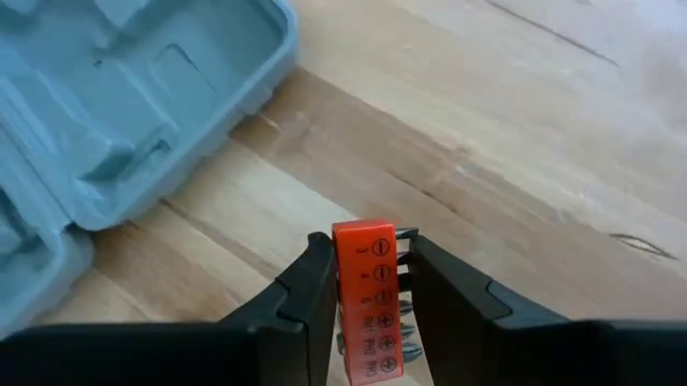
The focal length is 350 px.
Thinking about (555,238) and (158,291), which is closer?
(555,238)

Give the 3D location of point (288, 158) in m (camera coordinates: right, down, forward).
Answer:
(-0.025, -0.016, 0.156)

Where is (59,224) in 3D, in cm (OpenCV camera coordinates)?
(-12.6, 1.3, 15.3)

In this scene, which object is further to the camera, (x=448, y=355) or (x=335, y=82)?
(x=335, y=82)

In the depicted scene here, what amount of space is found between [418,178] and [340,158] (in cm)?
3.4

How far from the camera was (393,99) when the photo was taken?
0.494 ft

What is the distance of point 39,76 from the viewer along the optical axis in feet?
0.55

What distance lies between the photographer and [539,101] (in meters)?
0.14

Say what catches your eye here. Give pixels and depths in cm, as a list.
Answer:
- orange bit holder (366, 300): 9.7 cm

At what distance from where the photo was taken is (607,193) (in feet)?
0.44

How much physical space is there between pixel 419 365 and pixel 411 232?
2.61 inches

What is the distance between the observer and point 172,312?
161 mm

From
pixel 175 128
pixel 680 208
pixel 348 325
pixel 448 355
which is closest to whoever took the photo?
pixel 448 355

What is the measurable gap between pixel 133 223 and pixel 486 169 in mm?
164

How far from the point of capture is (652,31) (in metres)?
0.14

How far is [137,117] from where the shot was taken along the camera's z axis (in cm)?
16.5

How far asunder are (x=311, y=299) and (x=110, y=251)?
149mm

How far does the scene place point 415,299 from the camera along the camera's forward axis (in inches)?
3.71
